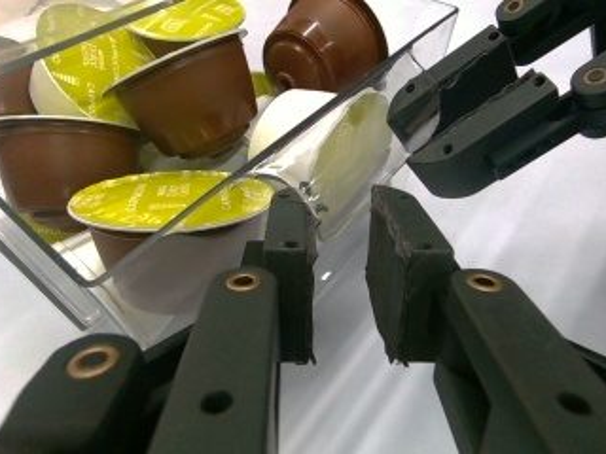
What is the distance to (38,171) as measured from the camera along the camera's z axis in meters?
0.12

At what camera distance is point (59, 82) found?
13.8cm

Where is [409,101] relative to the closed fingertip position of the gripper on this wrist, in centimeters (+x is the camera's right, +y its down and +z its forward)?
(1.8, -4.3, 0.3)

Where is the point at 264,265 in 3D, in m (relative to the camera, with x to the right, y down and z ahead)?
(-0.007, 0.007, 0.076)

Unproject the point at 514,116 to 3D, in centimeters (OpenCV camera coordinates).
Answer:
(5.4, -2.8, 10.3)

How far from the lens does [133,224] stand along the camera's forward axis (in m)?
0.09

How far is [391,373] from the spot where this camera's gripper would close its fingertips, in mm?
76

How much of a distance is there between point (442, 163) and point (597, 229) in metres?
0.15

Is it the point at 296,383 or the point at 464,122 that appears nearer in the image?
the point at 464,122

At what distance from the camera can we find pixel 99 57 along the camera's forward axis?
0.480 ft

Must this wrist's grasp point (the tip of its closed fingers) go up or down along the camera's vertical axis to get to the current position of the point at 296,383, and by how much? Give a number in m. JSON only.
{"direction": "down", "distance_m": 0.054}

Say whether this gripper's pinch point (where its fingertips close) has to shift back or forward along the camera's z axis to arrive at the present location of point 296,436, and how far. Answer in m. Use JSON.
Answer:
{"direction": "forward", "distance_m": 0.037}

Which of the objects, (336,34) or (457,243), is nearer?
(336,34)

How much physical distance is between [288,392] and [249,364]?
117 millimetres

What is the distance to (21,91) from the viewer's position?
0.14 meters

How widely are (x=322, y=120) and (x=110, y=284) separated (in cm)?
6.4

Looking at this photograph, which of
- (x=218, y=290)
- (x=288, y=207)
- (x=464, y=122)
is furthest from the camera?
(x=464, y=122)

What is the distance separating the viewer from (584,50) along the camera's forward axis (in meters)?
0.32

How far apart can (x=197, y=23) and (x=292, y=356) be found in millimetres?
144

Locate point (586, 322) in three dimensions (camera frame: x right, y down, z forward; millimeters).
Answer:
(126, 43, 178)

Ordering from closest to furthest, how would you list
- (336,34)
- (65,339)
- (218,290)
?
1. (218,290)
2. (336,34)
3. (65,339)

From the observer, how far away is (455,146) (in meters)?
0.11

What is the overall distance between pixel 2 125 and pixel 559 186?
0.26 m

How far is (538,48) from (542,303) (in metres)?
0.11

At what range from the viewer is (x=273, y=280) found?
0.07 meters

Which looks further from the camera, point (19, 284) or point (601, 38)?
point (19, 284)

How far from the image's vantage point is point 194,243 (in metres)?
0.09
